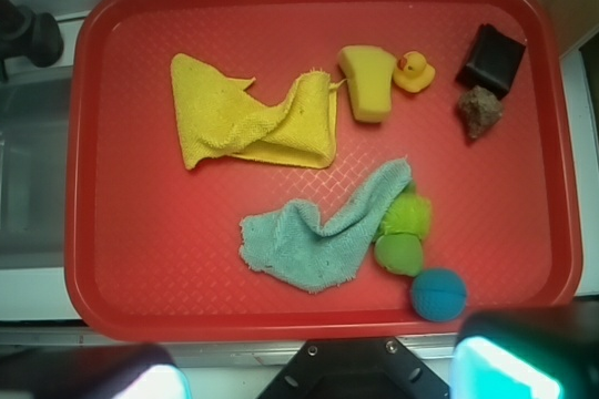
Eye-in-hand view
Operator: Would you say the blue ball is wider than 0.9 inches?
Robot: yep
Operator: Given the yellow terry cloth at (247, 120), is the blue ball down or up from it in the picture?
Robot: down
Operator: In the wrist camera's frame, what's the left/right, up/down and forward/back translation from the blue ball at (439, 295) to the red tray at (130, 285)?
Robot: left 9.2 inches; up 0.2 inches; forward 0.8 inches
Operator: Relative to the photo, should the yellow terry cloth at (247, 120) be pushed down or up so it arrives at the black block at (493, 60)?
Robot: up
